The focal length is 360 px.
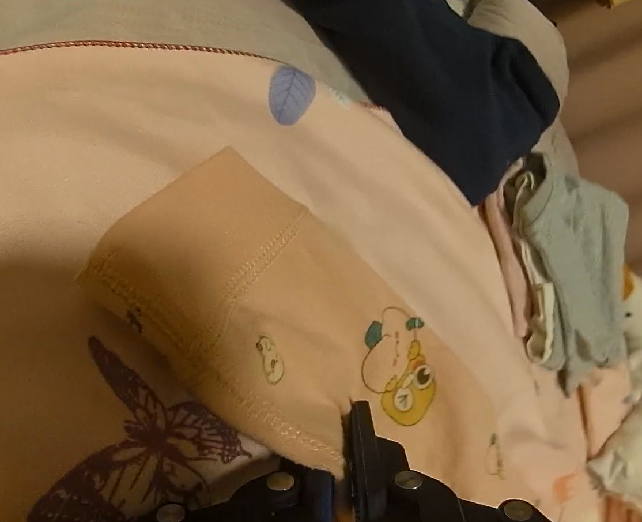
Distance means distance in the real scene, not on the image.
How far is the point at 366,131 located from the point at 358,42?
0.10 metres

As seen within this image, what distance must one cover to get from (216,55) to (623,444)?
24.26 inches

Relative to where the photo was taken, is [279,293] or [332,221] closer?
[279,293]

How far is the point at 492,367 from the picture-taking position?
7.96 inches

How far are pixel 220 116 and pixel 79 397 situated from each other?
11.8cm

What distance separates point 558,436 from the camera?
0.26 metres

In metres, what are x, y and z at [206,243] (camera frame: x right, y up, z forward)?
(-0.035, 0.006, 0.105)

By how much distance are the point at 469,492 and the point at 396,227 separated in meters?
0.14

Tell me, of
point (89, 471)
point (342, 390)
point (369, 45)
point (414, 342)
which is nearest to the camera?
point (89, 471)

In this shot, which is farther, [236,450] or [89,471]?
[236,450]

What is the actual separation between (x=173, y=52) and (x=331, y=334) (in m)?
0.14

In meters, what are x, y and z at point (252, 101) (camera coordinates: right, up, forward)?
(-0.032, 0.076, 0.154)

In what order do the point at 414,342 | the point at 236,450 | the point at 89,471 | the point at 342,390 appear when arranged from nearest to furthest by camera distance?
the point at 89,471, the point at 236,450, the point at 342,390, the point at 414,342

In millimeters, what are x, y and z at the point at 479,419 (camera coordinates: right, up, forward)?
(79, -76, 151)

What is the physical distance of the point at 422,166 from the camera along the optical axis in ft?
0.75

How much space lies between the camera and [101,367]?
7.6 cm

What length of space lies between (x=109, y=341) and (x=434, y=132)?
0.787 ft

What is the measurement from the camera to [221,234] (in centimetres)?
11.0

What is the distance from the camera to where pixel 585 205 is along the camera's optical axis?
0.34 meters

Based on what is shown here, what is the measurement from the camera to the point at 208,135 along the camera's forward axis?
0.13 metres

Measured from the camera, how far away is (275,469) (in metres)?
0.09

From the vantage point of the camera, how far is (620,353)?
0.37 m

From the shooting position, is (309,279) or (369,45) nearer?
(309,279)
